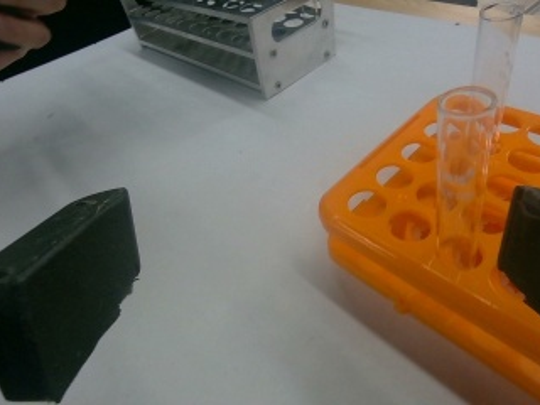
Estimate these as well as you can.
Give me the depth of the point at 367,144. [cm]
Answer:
approximately 27.1 cm
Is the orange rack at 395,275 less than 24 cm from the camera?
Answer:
yes
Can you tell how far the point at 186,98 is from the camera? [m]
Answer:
approximately 0.368 m
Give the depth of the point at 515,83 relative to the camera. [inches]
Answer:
approximately 11.4 in
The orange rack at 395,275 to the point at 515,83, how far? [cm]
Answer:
approximately 23.8 cm
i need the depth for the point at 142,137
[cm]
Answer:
approximately 33.2 cm
